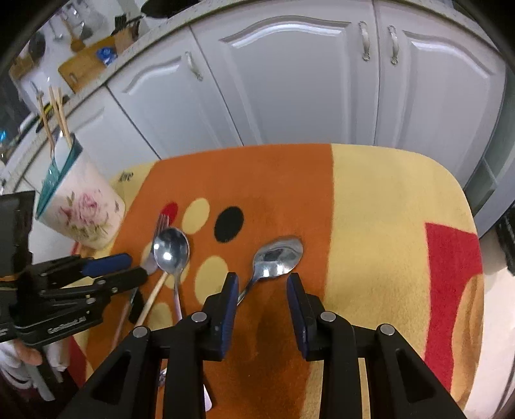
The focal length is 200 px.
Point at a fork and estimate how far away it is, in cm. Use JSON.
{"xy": [149, 264], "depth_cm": 18.6}
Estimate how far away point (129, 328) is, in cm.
15.6
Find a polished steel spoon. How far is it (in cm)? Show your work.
Position in the image: (276, 259)
Endpoints: (256, 252), (272, 278)
Size in the image = sqrt((272 - 256)^2 + (278 - 252)^2) = 31 px
Physical size ≈ 2.5 cm
Distance from the camera = focal length * physical size / size in the image = 200 * 2.5 / 31 = 16.1 cm
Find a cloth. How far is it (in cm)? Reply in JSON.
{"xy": [383, 223], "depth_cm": 14.1}
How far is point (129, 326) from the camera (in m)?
0.16
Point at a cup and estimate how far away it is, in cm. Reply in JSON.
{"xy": [92, 213], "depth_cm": 19.2}
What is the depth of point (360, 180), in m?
0.17
